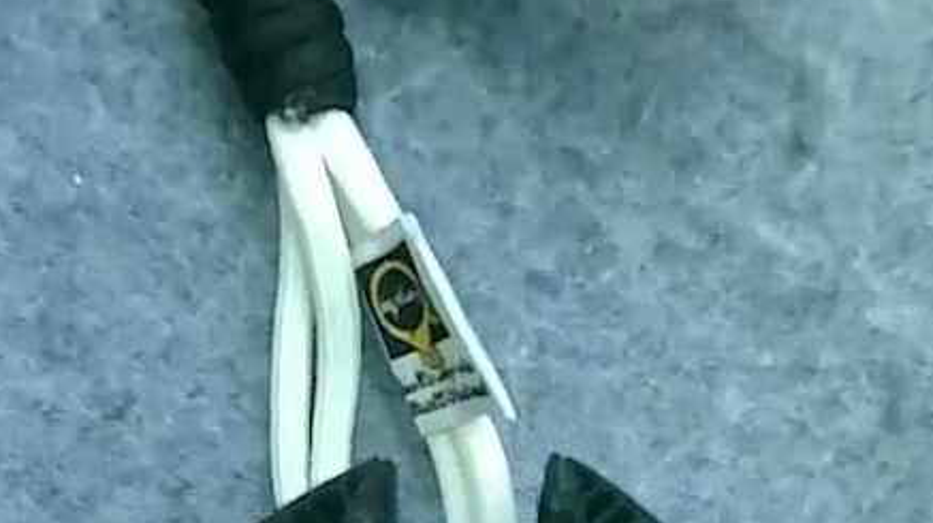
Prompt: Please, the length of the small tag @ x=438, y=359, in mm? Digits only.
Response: 27

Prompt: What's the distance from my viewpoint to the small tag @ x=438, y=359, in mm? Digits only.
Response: 127

